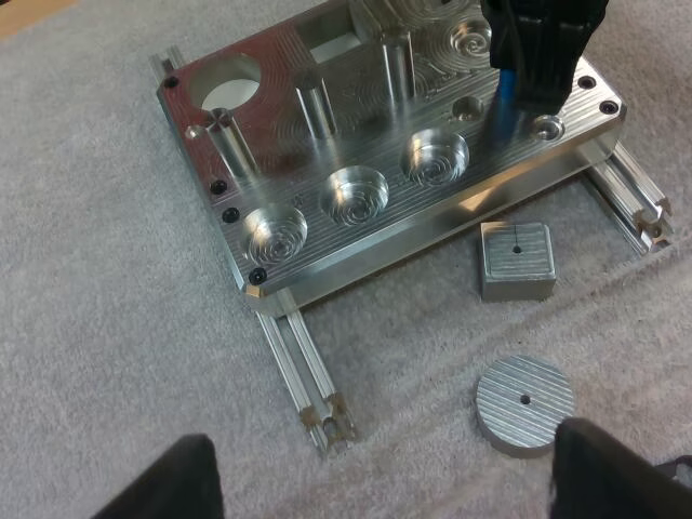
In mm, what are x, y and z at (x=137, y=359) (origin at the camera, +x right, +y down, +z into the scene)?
(-139, 56, 415)

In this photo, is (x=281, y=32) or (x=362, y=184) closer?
(x=362, y=184)

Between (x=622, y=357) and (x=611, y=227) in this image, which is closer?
(x=622, y=357)

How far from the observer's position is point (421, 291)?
40.9cm

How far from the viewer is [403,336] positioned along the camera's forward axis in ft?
1.304

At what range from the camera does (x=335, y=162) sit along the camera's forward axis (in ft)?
1.283

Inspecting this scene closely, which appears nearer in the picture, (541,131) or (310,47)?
(541,131)

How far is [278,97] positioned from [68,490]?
267 mm

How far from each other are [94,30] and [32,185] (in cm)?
15.4

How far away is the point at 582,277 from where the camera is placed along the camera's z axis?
39.8 cm

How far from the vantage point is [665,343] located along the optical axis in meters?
0.374

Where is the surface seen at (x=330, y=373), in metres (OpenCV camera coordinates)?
(-0.017, 0.061, 0.394)

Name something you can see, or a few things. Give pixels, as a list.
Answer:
- plate (324, 66)

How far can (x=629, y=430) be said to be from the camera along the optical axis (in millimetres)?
356

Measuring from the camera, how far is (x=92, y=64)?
0.539m

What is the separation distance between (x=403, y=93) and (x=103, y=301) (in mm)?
237

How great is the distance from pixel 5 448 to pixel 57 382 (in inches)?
1.87

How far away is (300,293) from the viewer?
37.7cm
